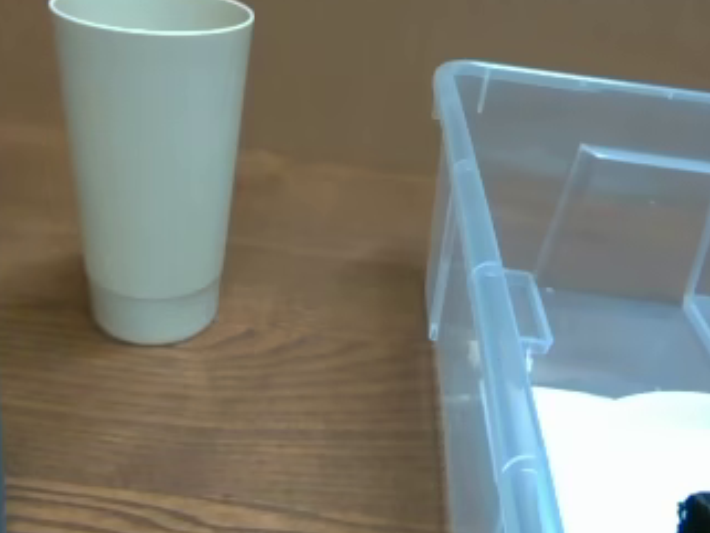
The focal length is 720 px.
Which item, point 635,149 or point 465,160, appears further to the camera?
point 635,149

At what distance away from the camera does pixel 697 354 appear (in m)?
0.426

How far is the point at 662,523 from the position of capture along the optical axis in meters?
0.297

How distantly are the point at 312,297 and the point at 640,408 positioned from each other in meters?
0.194

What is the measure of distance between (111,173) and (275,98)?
0.295 m

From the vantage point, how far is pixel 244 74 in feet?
1.057

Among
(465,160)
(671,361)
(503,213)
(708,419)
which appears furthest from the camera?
(503,213)

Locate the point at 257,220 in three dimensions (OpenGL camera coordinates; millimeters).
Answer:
(-69, 33, -508)

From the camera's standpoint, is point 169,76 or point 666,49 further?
point 666,49

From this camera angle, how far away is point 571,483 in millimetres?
302

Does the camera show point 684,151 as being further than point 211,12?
Yes

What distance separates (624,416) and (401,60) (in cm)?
35.6

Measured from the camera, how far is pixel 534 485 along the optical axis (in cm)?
15.1

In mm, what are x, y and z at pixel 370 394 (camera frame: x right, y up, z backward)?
(7, -65, -366)

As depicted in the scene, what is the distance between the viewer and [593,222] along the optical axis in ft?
1.486

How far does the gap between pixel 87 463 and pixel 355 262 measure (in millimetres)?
225

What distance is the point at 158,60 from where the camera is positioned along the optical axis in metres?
0.284

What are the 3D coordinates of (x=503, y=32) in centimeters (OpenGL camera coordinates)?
(11.5, 18.2, -56.2)

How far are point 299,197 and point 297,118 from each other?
9.1 cm

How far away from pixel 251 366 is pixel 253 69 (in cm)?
29.9

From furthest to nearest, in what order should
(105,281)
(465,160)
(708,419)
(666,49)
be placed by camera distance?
(666,49)
(105,281)
(708,419)
(465,160)

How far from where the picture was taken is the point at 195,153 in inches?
12.50

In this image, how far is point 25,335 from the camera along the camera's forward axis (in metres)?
0.369
